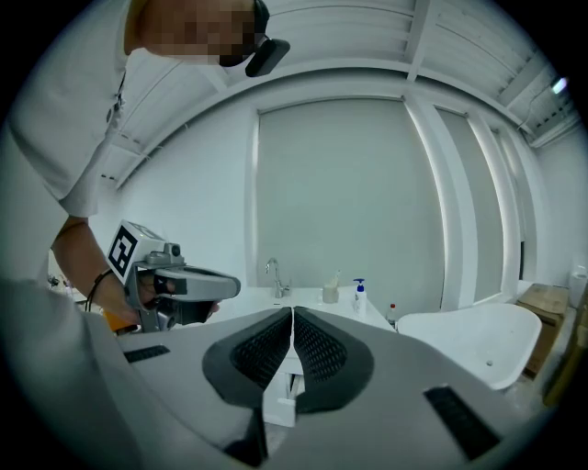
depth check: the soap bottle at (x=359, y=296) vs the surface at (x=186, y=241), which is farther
The surface at (x=186, y=241) is the more distant one.
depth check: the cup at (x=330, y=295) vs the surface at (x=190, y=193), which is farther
The surface at (x=190, y=193) is the more distant one.
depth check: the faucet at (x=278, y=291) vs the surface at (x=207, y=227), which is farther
The surface at (x=207, y=227) is the more distant one.
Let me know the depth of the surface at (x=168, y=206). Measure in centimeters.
122 cm, roughly.
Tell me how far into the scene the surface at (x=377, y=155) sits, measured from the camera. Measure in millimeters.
I'd estimate 975 mm.
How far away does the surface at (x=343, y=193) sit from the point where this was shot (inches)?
40 in, roughly.
